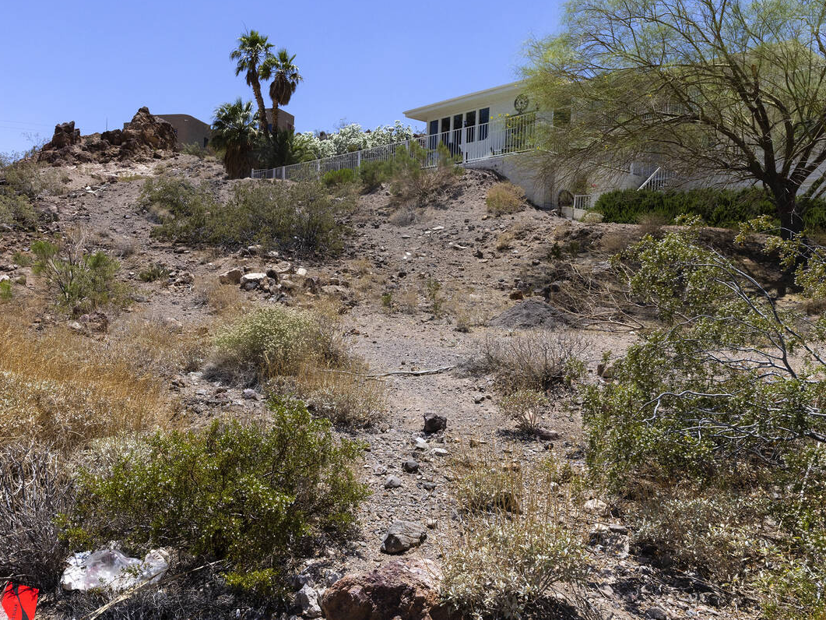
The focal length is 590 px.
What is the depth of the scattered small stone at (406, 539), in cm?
330.7
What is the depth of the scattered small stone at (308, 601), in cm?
282.2
